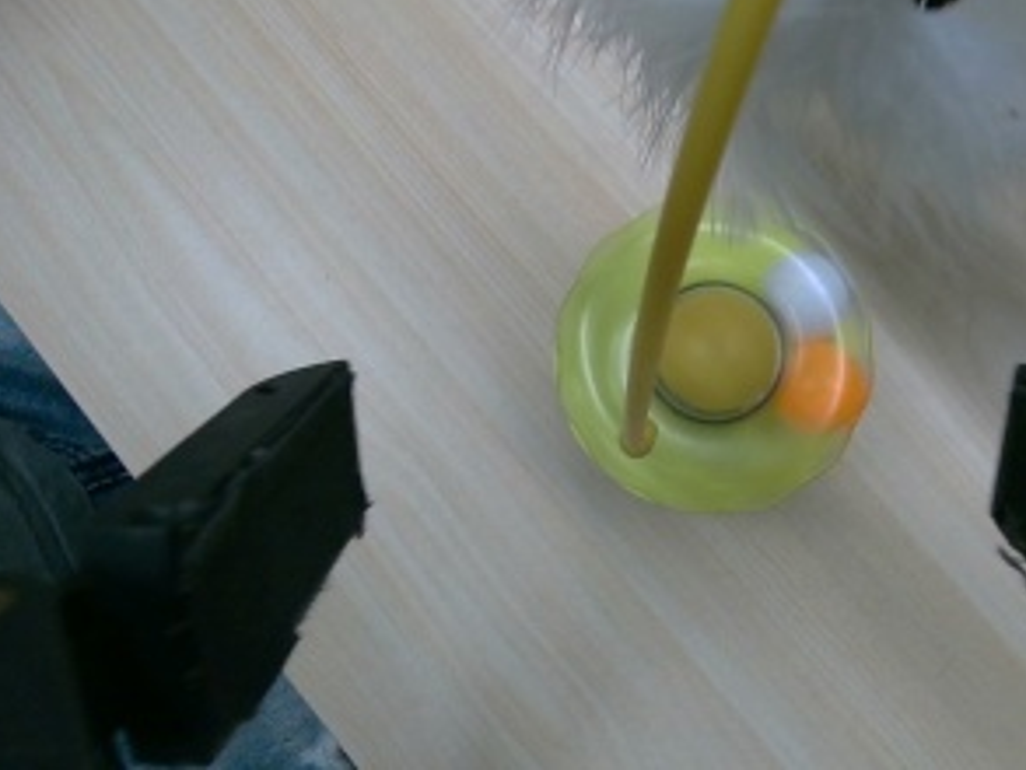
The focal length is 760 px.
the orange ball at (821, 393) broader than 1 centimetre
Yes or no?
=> Yes.
